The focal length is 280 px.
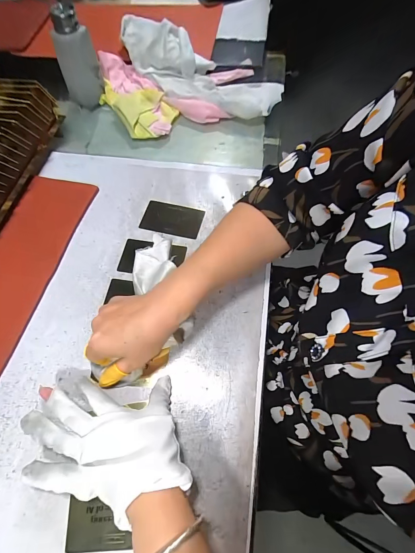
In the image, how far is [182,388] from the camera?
0.293 meters

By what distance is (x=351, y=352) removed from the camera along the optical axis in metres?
0.189

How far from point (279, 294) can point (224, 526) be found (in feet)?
1.113

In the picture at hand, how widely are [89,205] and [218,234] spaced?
235 mm

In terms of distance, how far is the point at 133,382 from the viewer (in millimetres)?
295

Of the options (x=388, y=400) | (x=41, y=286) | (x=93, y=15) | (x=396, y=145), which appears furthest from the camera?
(x=93, y=15)

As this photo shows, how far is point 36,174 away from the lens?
45.5cm

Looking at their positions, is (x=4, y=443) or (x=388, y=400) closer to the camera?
(x=388, y=400)

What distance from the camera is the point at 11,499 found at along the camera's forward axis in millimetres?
237

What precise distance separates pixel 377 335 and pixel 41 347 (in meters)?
0.332

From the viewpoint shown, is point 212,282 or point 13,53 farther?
point 13,53

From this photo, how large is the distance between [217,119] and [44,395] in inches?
19.62

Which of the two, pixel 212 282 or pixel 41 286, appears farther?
pixel 41 286

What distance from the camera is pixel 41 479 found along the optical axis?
0.225 meters

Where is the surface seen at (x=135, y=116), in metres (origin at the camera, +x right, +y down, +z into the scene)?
(-0.131, -0.278, 0.519)

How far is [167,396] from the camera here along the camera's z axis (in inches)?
10.94

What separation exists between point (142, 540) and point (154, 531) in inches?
0.48

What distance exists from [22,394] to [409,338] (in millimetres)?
352

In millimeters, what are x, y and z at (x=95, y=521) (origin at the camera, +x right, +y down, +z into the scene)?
(-103, 225, 230)

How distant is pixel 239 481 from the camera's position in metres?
0.251

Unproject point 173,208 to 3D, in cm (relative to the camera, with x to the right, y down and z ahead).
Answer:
(-5.2, -9.6, 42.0)

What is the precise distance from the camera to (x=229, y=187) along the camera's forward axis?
1.444ft

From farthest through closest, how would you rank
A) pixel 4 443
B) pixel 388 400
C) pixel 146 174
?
pixel 146 174 → pixel 4 443 → pixel 388 400
